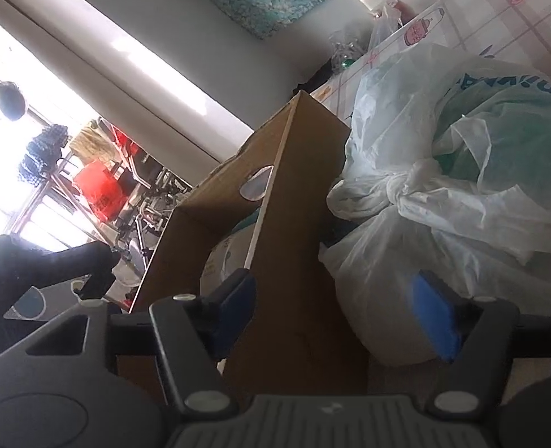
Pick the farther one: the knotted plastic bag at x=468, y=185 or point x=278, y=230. point x=278, y=230
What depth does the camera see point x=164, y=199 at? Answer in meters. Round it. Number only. 2.12
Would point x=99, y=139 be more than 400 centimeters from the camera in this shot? no
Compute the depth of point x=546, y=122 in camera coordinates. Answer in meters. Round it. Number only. 0.21
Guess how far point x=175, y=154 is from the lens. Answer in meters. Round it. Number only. 1.84
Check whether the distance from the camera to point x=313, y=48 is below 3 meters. yes
